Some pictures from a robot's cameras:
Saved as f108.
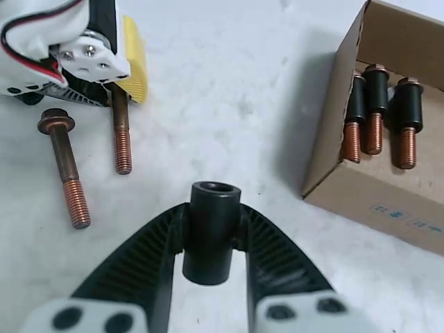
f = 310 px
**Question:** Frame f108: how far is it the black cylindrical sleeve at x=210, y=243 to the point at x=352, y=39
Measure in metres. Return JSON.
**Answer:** {"result_m": 0.164}

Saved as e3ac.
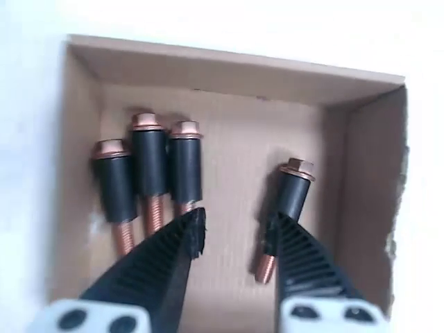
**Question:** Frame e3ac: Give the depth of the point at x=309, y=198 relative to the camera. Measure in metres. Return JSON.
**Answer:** {"result_m": 0.190}

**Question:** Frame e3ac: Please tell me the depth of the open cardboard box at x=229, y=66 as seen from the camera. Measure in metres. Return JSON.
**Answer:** {"result_m": 0.146}

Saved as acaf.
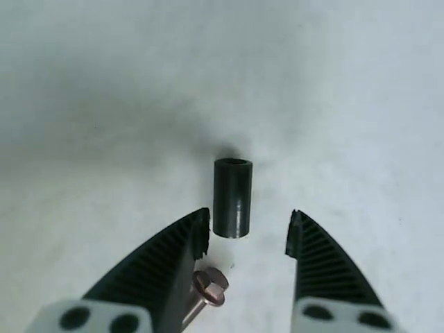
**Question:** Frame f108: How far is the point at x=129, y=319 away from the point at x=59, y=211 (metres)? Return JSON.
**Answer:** {"result_m": 0.133}

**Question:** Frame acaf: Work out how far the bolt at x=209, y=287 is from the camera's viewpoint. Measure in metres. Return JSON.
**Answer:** {"result_m": 0.158}

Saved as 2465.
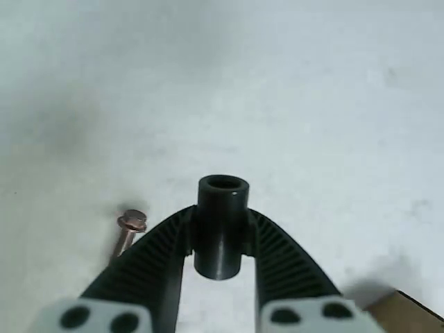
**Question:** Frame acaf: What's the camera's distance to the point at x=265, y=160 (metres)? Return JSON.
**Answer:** {"result_m": 0.165}

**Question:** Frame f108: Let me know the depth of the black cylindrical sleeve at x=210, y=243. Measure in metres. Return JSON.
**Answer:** {"result_m": 0.119}

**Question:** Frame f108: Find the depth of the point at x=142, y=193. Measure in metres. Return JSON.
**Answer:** {"result_m": 0.193}

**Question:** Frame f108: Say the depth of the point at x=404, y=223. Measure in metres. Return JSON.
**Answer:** {"result_m": 0.166}

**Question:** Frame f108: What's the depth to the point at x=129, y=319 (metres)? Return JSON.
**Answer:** {"result_m": 0.072}

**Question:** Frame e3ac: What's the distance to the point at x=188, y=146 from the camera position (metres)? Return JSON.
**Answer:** {"result_m": 0.169}

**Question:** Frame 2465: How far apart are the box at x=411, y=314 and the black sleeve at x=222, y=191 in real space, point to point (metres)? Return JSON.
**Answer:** {"result_m": 0.221}

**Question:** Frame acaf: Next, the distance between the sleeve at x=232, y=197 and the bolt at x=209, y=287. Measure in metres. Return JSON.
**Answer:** {"result_m": 0.049}

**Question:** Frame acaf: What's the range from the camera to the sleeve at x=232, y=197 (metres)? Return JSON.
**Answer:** {"result_m": 0.144}

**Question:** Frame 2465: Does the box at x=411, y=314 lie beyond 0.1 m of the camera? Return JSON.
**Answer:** {"result": true}

